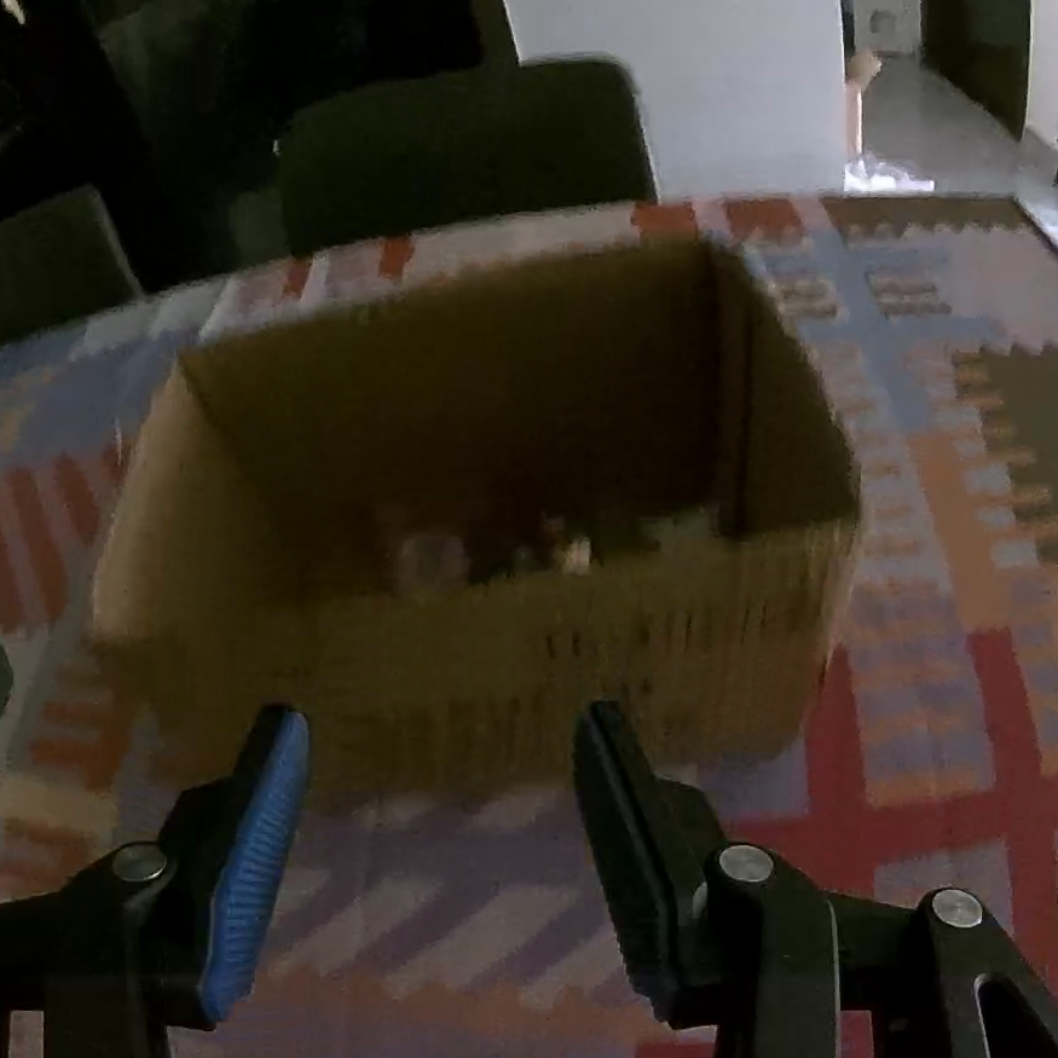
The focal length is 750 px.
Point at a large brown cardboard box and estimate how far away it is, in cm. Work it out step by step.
Location: (641, 383)
Edges: (440, 283), (506, 783)
Size in pixels = √((506 − 440)² + (783 − 283)²) = 504 px
Actual size ≈ 19.6 cm
Depth = focal length × actual size / size in pixels = 750 × 19.6 / 504 = 29.2 cm
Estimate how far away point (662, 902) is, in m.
0.075
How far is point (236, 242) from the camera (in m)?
1.648
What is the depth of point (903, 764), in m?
0.253
